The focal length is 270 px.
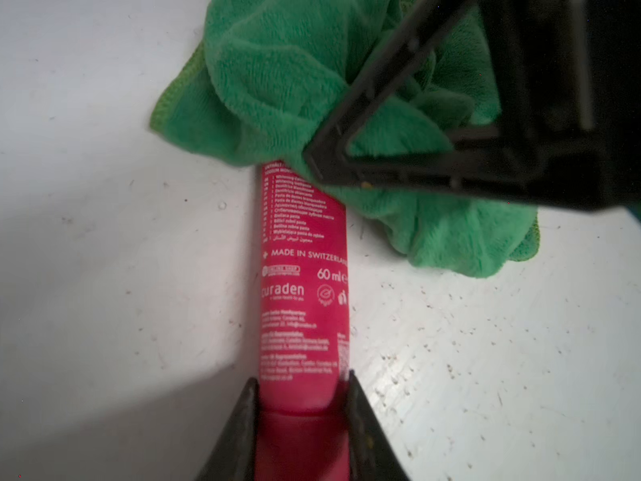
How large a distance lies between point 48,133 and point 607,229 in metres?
0.315

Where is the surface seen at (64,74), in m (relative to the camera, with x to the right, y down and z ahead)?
(-0.110, -0.066, 0.105)

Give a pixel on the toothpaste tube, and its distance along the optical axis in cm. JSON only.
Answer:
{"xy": [303, 287], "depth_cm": 9.0}

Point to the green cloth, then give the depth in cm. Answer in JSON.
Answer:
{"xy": [287, 83], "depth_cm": 8.7}

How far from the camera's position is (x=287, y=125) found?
89 mm

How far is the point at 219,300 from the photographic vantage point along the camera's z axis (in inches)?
3.98

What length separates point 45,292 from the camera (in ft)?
0.272

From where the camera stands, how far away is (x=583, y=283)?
172 mm

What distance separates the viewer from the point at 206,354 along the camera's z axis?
95mm

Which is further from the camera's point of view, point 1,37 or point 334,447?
point 1,37

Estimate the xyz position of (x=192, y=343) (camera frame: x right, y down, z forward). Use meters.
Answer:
(-0.046, 0.035, 0.094)

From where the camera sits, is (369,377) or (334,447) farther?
(369,377)

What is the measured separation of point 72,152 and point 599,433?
0.857ft

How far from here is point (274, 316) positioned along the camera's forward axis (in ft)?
0.286

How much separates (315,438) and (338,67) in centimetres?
11.7

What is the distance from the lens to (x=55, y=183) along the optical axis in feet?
0.303

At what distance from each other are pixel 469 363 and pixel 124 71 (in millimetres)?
200

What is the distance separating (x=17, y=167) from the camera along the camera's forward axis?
0.089 metres

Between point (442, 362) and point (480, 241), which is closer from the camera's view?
point (480, 241)
